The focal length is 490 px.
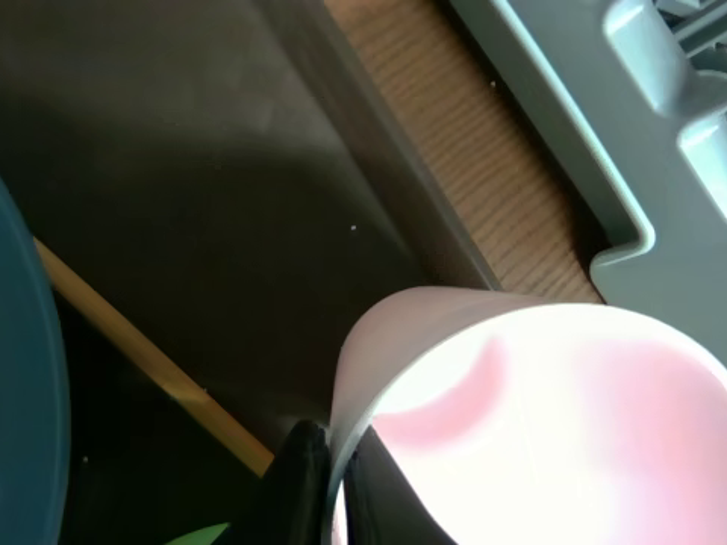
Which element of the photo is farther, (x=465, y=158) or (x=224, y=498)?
(x=465, y=158)

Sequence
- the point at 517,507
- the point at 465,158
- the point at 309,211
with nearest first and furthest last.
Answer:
the point at 517,507 → the point at 309,211 → the point at 465,158

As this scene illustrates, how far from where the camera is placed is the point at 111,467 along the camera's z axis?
13.4 cm

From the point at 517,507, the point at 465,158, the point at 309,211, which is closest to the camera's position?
the point at 517,507

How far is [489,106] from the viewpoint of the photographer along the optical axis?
0.196 meters

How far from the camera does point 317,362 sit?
0.520 ft

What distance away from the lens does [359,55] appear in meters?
0.179

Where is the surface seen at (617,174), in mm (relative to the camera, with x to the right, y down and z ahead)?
(82, -32, 166)

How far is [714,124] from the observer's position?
0.471 feet

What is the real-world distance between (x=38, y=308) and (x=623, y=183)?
6.67 inches

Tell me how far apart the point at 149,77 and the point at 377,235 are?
0.090 m

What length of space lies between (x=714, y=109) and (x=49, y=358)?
6.92 inches

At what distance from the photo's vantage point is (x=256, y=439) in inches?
5.87

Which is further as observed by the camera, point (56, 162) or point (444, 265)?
point (444, 265)

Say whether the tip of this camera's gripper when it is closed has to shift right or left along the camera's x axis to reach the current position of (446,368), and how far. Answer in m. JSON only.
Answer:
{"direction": "right", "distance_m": 0.032}

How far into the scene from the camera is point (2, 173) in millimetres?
132

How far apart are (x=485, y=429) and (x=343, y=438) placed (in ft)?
0.255

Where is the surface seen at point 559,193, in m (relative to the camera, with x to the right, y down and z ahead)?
(0.078, -0.032, 0.202)

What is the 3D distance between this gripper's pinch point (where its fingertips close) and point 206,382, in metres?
0.064

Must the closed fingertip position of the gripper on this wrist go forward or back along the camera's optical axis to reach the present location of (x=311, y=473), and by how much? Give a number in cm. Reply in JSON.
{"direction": "back", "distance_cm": 2.3}

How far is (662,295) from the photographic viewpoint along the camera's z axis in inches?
7.12

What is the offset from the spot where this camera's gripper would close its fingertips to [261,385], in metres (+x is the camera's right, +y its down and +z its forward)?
(-0.024, 0.001, 0.056)

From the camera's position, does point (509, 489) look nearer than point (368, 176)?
Yes

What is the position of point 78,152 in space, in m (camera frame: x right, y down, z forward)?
(-0.085, -0.036, 0.140)

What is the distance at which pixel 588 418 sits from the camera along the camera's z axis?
12.6 centimetres

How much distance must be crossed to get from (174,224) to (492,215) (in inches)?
4.54

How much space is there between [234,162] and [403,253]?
0.065 m
